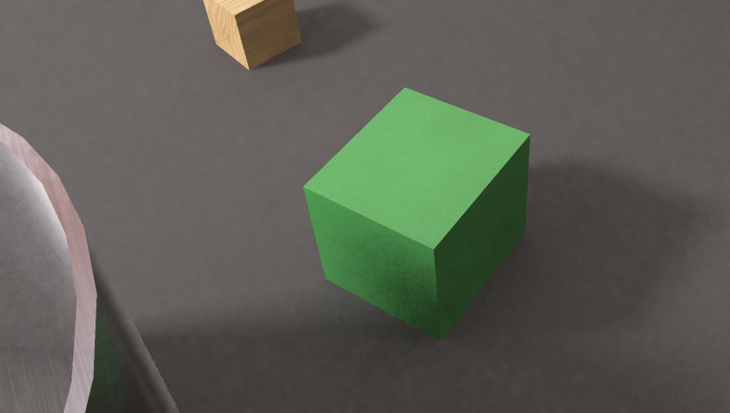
Euclidean distance the block seen at (421,208) to the spot at pixel (320,80): 11.9 cm
range to the block seen at (421,208): 19.9 cm
depth at the spot at pixel (386,309): 22.6 cm
the spot at pixel (320,80) depth estimate: 30.3 cm
depth to the spot at pixel (194,237): 25.5 cm
the spot at pixel (335,132) or the spot at pixel (510,193) farther away: The spot at pixel (335,132)
camera-to-spot at pixel (323,243) distance: 22.4 cm
